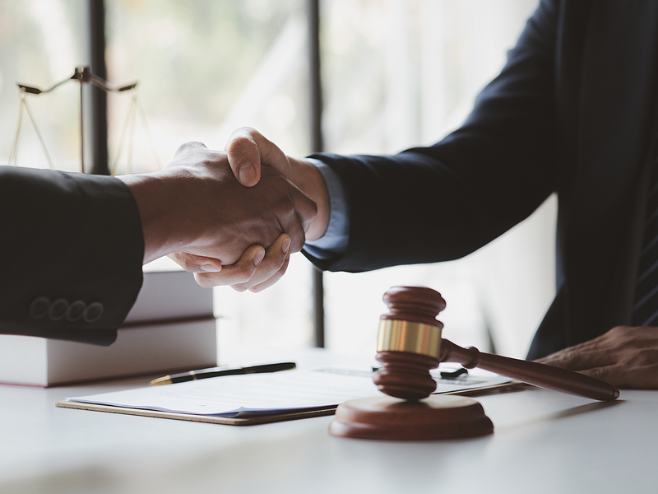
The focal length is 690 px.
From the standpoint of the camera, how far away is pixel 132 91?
11.2 ft

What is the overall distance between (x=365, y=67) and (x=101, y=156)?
1.87 meters

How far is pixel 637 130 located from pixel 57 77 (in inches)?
104

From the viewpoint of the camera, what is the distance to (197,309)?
119 cm

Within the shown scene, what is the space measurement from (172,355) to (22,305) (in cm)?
54

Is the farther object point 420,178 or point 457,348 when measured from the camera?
point 420,178

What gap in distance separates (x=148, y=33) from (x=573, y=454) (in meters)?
3.45

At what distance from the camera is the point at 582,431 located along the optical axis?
625 mm

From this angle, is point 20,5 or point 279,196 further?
point 20,5

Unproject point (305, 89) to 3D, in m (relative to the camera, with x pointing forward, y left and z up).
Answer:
(4.22, 0.14, 0.96)

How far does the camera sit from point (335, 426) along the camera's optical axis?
614 mm

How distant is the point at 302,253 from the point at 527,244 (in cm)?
238

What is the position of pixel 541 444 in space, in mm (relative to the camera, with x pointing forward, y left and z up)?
(571, -176, -163)

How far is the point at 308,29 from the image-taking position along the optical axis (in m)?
4.20

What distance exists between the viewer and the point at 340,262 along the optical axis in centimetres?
122

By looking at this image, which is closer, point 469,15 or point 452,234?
point 452,234

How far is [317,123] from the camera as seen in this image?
4.21m

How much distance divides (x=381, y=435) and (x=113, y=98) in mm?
3090

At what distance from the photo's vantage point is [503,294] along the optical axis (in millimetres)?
3597

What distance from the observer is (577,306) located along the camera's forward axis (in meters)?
1.40

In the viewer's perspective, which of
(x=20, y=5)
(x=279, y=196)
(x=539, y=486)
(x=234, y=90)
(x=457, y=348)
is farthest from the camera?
(x=234, y=90)

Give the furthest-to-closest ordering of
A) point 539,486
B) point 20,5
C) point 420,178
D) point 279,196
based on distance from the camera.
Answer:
point 20,5, point 420,178, point 279,196, point 539,486

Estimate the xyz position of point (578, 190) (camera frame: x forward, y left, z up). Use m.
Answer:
(1.44, -0.52, 0.12)
